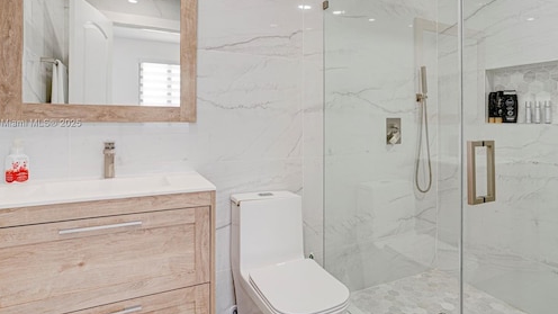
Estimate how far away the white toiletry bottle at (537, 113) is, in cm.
140.6
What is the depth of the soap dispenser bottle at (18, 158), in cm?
145.9
